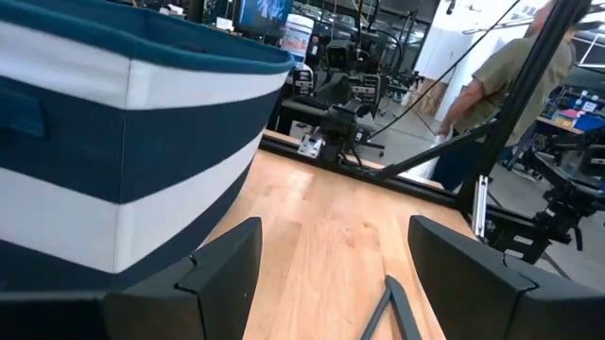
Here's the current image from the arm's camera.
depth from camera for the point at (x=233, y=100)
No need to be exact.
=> Roughly 10 inches.
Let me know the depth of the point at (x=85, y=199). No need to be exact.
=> The point at (x=85, y=199) sits about 8 inches away.
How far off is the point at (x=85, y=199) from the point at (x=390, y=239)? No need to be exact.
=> Close to 19 inches.
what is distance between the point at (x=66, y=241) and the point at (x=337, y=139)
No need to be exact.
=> 26 inches or so.
